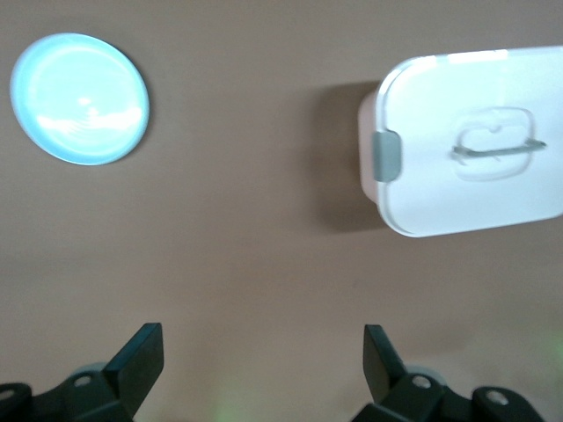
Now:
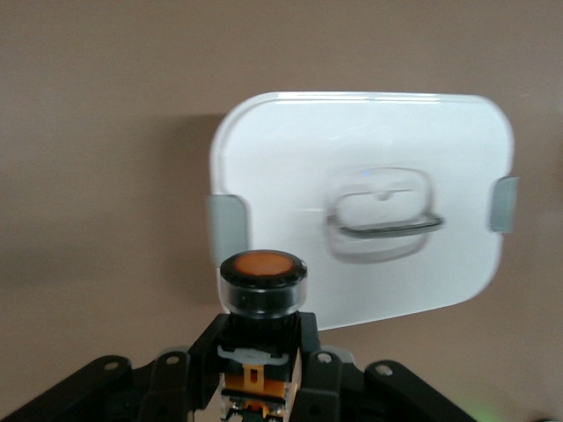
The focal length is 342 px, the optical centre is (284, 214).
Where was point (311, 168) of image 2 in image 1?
[444, 110]
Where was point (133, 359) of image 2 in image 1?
[290, 272]
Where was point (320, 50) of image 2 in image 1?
[430, 25]
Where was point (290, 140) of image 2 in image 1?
[430, 90]
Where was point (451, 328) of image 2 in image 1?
[542, 258]
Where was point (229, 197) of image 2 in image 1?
[389, 132]
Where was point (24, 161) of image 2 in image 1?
[224, 125]
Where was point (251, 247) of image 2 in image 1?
[402, 169]
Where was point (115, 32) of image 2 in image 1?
[283, 28]
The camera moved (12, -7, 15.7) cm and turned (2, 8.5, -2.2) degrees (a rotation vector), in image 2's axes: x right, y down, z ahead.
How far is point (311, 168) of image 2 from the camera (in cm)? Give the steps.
In image 1: (444, 110)
Lens distortion: small
Without the rotation = (444, 110) rotated by (-2, -8.5, 2.2) degrees = (388, 133)
Disparity in x = 388 - 311 = 77 px
Pixels from centre = 388 - 284 = 104 px
Depth = (focal length × move right - pixels from centre × move ahead) / disparity = (342 × 12 - 104 × 15.7) / 77 = (4104 - 1632.8) / 77 = 2471.2 / 77 = 32.1 cm
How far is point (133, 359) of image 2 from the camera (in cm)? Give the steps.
In image 1: (290, 272)
Lens distortion: small
Without the rotation = (290, 272) rotated by (-2, -8.5, 2.2) degrees = (236, 284)
Disparity in x = 236 - 133 = 103 px
Pixels from centre = 236 - 284 = -48 px
Depth = (focal length × move right - pixels from centre × move ahead) / disparity = (342 × 12 - (-48) × 15.7) / 103 = (4104 - (-753.6)) / 103 = 4857.6 / 103 = 47.2 cm
